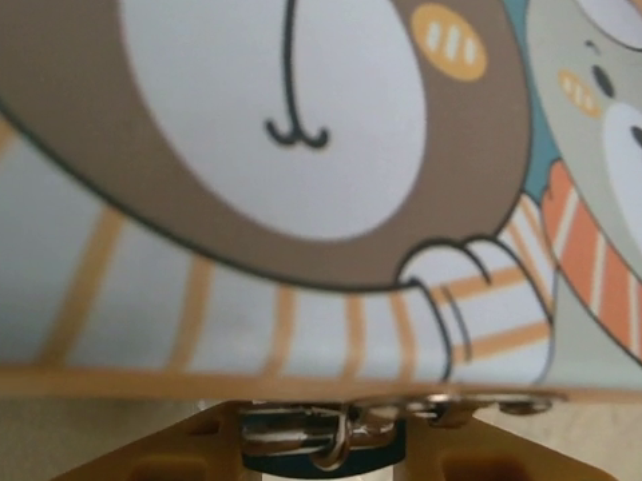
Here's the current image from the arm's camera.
Between pixel (512, 418) and the padlock near (324, 464), the one lying at greater depth is pixel (512, 418).
Given pixel (64, 249) and pixel (173, 414), the farther one from the lens is pixel (173, 414).
The distance from the camera to pixel (151, 470) is 7cm.
The range from the camera to pixel (206, 417) is 8cm.
Relative to the camera, pixel (408, 449) sits at a depth of 7cm.
